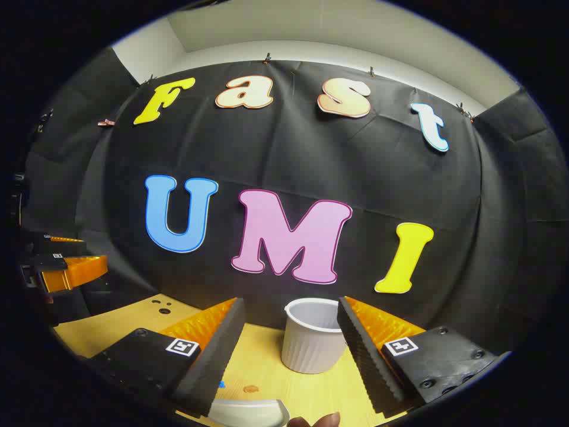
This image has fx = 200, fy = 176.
**Relative to the garbage bin near (312, 343), how far back does the surface at (277, 144) sit? In m, please.**
0.197 metres

**What's the z-distance of the surface at (258, 235) from the camera? In m, please.**
0.566 metres

**Range to the surface at (331, 223)? In m, please.**
0.535 metres

**how far away is the surface at (264, 360) from the camera in this shot
In m, please.**
0.438 metres

**Say how far the surface at (340, 155) is from the garbage bin near (312, 343). In m, please.**
0.587 metres

**I'd like the distance from the camera to the surface at (158, 164). In m, please.**
0.595 metres

**Say the depth of the surface at (261, 273). In m, please.**
0.584 metres

